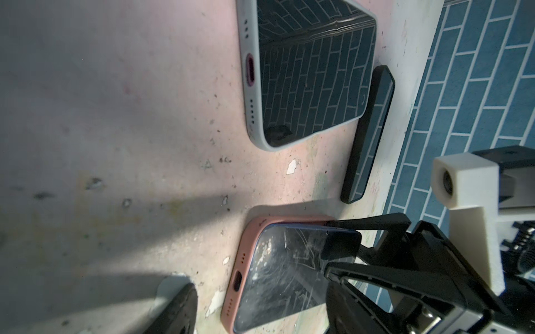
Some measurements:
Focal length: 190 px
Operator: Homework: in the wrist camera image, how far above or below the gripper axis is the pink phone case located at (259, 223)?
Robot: The gripper's vertical error to the pink phone case, expressed in its own frame, is 1.6 centimeters up.
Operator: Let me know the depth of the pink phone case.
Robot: Along the camera's viewing axis, the pink phone case is 11.4 centimeters out.
